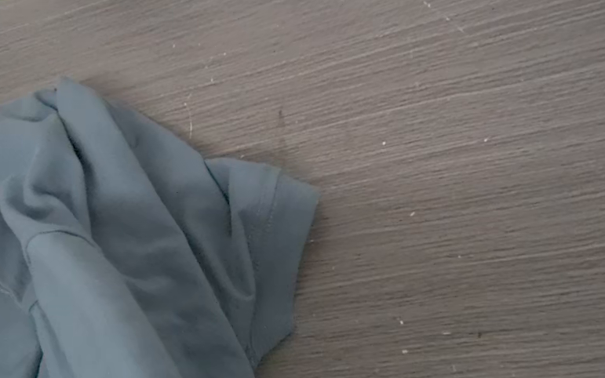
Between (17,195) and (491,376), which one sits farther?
(17,195)

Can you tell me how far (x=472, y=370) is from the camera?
9.80 inches

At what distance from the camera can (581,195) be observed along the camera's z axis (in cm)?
28.1

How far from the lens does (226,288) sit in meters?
0.277

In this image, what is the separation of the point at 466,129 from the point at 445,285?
8.8cm

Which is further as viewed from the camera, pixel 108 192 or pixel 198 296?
pixel 108 192

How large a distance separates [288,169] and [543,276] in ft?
0.488

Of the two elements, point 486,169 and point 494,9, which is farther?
point 494,9

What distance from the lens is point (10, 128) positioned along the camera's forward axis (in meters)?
0.348

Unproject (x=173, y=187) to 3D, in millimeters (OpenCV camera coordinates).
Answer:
(-79, 1, 315)

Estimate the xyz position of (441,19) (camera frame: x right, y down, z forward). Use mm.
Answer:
(82, -93, 357)

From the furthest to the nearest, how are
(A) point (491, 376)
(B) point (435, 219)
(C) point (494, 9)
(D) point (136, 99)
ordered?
(D) point (136, 99) > (C) point (494, 9) > (B) point (435, 219) > (A) point (491, 376)

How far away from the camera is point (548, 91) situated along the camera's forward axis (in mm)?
315

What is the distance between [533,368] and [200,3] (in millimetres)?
326

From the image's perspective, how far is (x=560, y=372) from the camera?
9.51 inches

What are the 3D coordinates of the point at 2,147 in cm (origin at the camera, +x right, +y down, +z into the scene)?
(-20.0, -2.5, 34.0)

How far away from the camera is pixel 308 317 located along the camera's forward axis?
277mm

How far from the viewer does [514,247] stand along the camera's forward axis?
274mm

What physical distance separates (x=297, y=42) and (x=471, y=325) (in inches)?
8.30

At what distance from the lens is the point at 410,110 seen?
32.8 centimetres

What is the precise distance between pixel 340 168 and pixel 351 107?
0.134 feet

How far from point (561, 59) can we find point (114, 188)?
263 millimetres

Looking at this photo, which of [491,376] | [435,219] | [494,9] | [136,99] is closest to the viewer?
[491,376]
